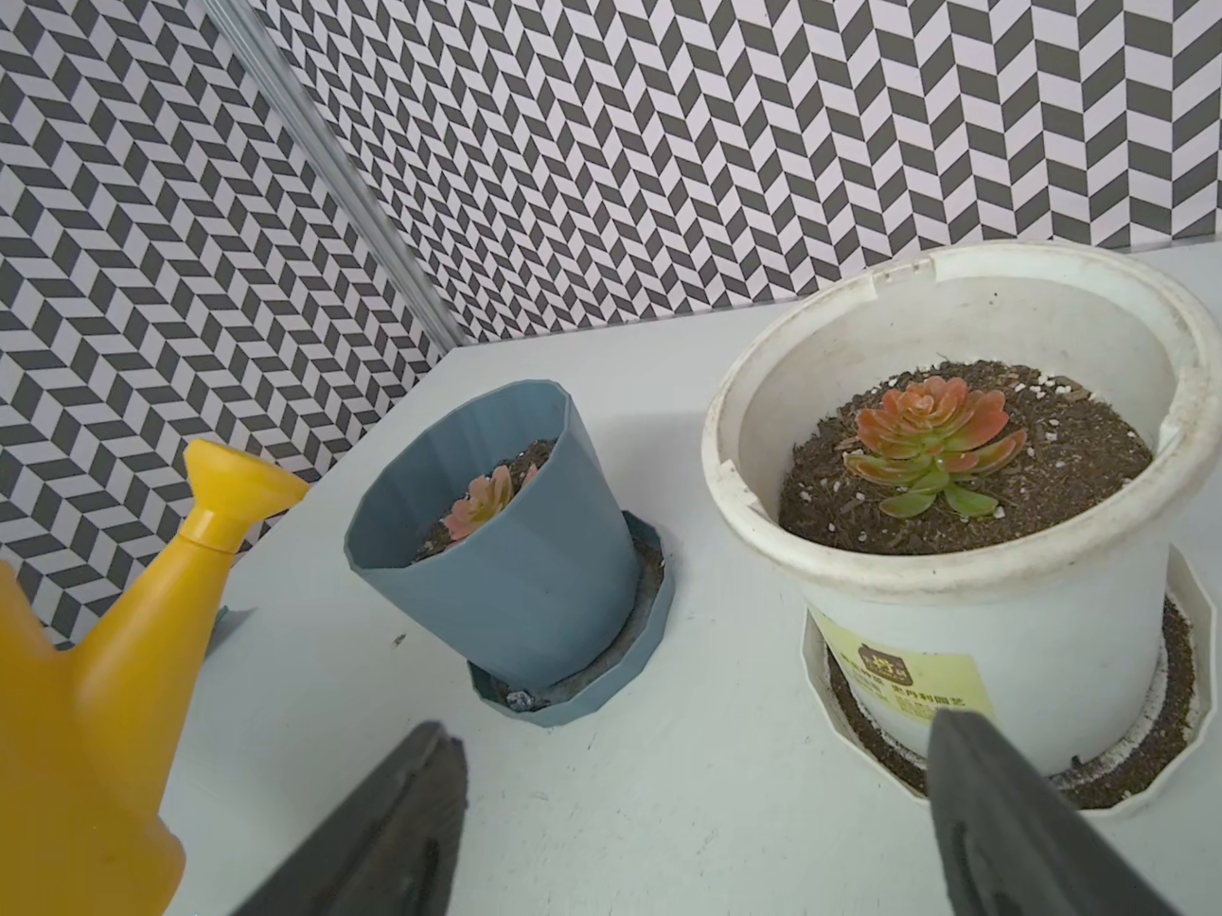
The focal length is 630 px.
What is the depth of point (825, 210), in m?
0.540
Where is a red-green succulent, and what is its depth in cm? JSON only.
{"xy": [929, 449], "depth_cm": 24.0}
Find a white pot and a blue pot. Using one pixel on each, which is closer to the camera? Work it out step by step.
White pot: at (981, 615), depth: about 17.4 cm
Blue pot: at (521, 566), depth: about 29.9 cm
Compare the depths: 17.4 < 29.9
Closer: white pot
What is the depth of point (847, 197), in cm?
52.6
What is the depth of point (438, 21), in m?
0.603
